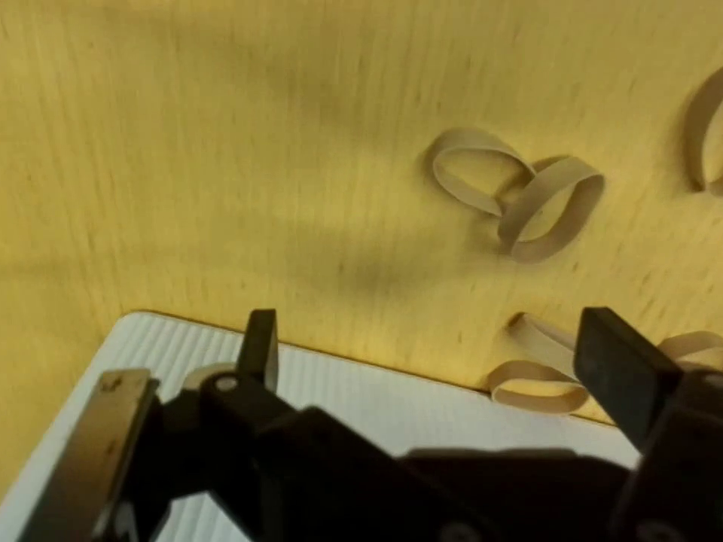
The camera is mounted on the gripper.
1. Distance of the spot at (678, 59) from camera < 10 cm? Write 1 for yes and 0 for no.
0
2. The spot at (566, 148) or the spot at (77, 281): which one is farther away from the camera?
spot at (77, 281)
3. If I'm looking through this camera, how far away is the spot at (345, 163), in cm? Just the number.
23.5
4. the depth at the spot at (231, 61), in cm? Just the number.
21.1
